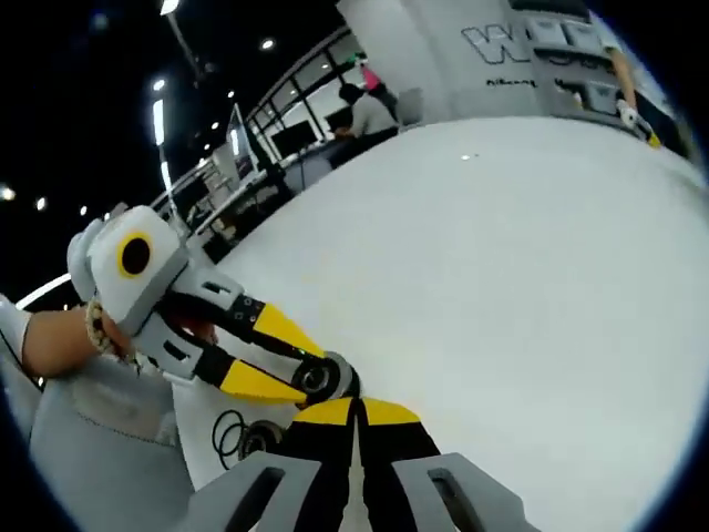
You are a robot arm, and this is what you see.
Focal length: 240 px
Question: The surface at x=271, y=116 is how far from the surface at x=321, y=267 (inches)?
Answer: Just about 199.0 in.

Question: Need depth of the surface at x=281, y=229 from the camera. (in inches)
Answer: About 17.6 in from the camera.

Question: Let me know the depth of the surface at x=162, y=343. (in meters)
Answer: I'd say 0.110 m.

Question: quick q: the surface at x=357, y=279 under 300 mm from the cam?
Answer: yes

